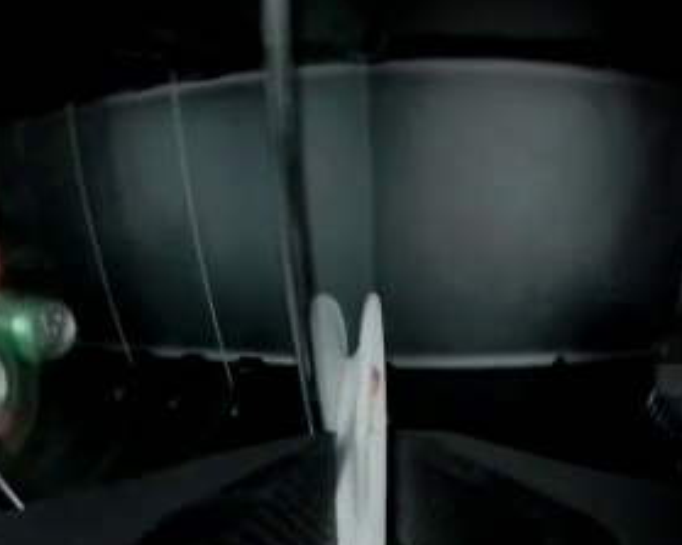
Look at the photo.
how far the surface at (262, 103) from the surface at (507, 62)
Use m. Round it. Just the number. -> 0.19
Measured from the camera, is the surface at (270, 304) farther than the surface at (169, 128)? -> Yes
Give me the depth of the surface at (262, 103). Use m. Round it. Just the number. -> 0.27
What's the distance from my viewpoint to the surface at (191, 125) in m? Round it. Just the number. -> 0.29
which is deeper the surface at (507, 62) or the surface at (165, 172) -> surface at (165, 172)
